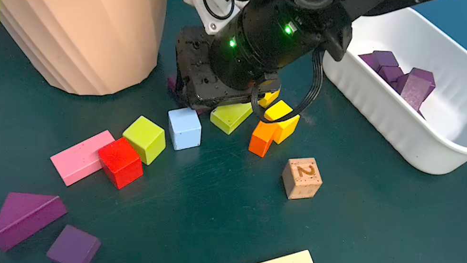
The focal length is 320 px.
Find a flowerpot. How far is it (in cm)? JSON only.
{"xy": [88, 4], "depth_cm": 27.2}
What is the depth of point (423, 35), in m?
0.459
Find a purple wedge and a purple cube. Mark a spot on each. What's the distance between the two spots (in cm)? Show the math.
Purple wedge: pixel (23, 218), depth ≈ 26.3 cm
Purple cube: pixel (73, 249), depth ≈ 26.6 cm
Gap across the image ≈ 4.7 cm
Depth gap = 26.6 - 26.3 = 0.3 cm
Distance = sqrt(gap across the image^2 + depth gap^2) = sqrt(4.7^2 + 0.3^2) = 4.7 cm
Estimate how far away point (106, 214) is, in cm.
30.0
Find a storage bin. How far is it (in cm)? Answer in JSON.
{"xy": [433, 147], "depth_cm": 35.0}
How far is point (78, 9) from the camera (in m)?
0.273
